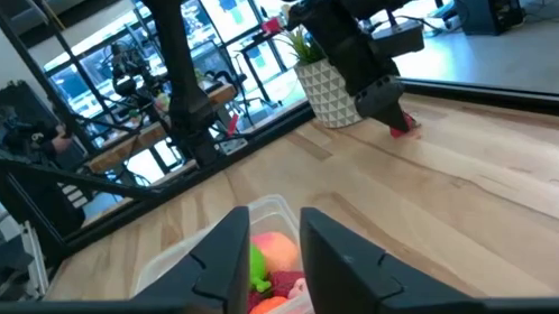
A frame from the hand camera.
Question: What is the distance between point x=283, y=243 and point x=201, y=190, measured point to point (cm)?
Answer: 37.4 centimeters.

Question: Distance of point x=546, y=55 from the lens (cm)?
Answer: 241.7 centimeters.

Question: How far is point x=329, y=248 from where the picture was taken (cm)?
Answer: 8.1 centimeters.

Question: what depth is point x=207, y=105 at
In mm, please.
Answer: 700 millimeters.

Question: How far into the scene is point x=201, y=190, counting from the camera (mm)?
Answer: 699 millimeters.

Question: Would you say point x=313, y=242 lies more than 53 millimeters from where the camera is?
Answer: Yes.

